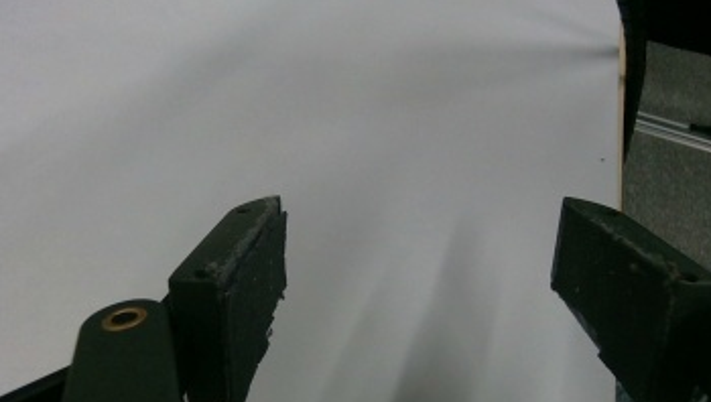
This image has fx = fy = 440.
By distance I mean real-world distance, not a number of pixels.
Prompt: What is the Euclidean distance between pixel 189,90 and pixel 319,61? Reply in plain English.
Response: It's about 66 millimeters.

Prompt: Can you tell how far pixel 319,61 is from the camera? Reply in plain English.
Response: Roughly 233 millimeters.

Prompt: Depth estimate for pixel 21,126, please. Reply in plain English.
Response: Its depth is about 197 millimeters.

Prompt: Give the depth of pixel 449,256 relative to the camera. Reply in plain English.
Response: Estimated at 163 millimeters.

